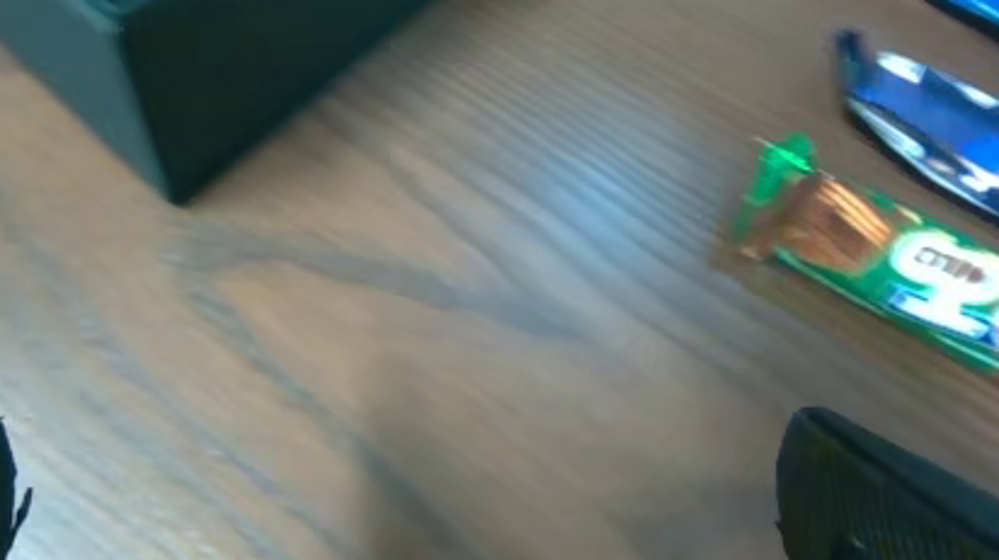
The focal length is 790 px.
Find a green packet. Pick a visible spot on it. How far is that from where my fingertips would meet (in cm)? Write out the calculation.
Where the fingertips would meet: at (381, 474), depth: about 9.5 cm
Green packet: at (975, 301), depth: about 20.2 cm
Forward = object depth - fingertip depth = 20.2 - 9.5 = 10.7 cm
Right of the fingertips: about 15.4 cm
Down from the fingertips: about -0.5 cm
Distance = sqrt(forward^2 + right^2 + down^2) = sqrt(10.7^2 + 15.4^2 + (-0.5)^2) = 18.8 cm
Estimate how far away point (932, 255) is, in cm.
20.6
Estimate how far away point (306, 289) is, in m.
0.213
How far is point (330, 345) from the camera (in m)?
0.206
